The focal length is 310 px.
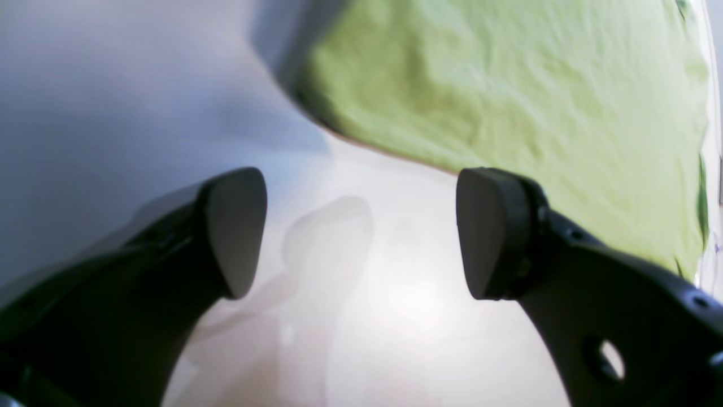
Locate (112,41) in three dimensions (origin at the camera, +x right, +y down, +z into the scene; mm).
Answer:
(-84, -54, 99)

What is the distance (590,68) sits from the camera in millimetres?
260

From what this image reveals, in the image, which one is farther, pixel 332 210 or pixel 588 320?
pixel 332 210

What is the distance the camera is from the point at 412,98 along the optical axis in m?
0.162

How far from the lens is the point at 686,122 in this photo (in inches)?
14.72

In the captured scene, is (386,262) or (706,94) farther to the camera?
(706,94)

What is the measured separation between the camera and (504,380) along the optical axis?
19.1 centimetres

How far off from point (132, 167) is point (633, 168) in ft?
1.275

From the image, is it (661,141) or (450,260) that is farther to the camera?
(661,141)

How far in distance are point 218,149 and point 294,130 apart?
0.031 m

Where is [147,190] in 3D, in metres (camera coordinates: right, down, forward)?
(-0.074, -0.005, 0.103)

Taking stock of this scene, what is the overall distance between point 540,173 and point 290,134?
183 mm

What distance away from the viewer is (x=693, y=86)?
0.394 meters

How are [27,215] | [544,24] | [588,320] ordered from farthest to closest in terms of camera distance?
[544,24]
[27,215]
[588,320]

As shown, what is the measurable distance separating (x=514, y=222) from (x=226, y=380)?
0.114m

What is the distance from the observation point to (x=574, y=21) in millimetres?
250

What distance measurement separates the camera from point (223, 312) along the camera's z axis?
11.4 cm

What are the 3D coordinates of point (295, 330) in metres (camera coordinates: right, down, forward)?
(-0.030, 0.051, 0.127)

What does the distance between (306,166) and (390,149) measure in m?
0.045

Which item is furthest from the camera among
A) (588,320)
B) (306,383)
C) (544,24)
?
(544,24)

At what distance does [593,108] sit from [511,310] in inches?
7.57

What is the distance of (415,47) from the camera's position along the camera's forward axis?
15.8 cm

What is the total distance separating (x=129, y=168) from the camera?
0.331 feet
